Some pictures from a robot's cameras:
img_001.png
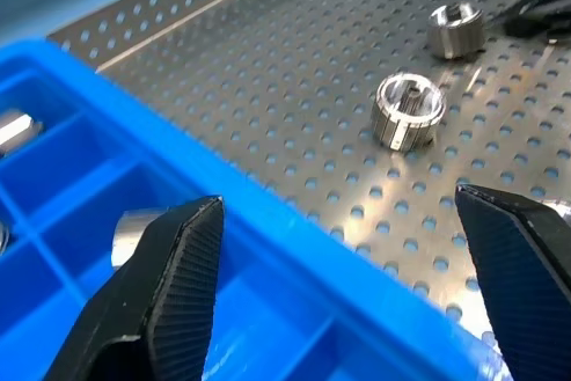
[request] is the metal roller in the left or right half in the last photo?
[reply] Right.
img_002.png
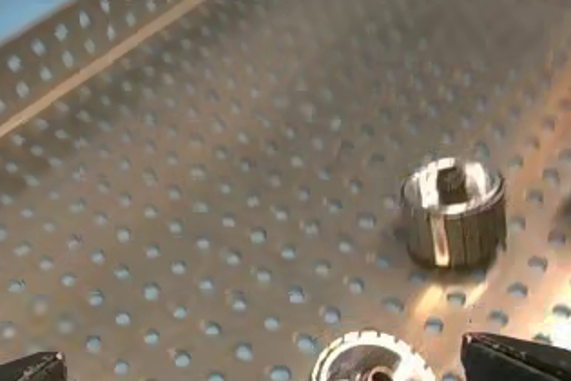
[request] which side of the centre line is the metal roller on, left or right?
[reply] Right.
